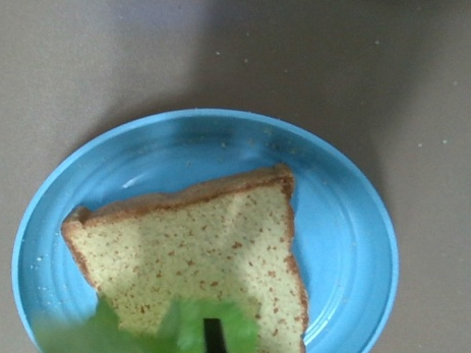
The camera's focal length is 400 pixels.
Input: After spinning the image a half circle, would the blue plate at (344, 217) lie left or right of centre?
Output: Left.
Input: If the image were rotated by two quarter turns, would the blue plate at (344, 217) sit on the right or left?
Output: Left.
